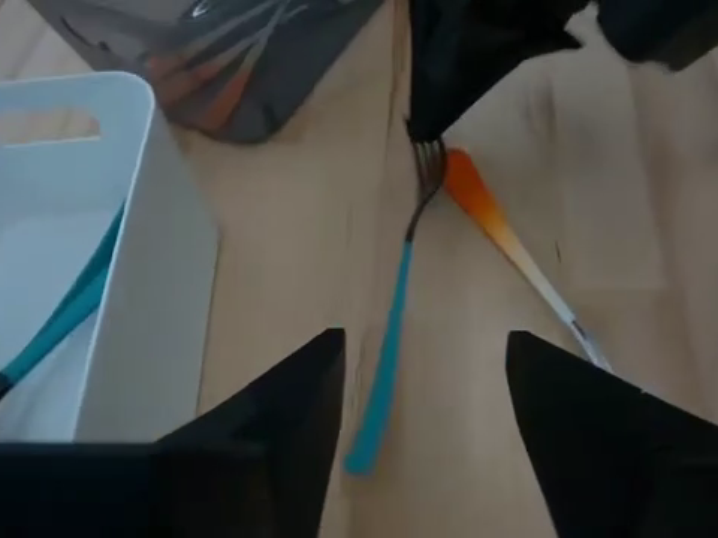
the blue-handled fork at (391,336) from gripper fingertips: 10.5 centimetres.
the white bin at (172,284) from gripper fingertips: 12.0 centimetres.
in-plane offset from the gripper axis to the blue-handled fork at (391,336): Left: 1.0 centimetres; down: 4.4 centimetres.
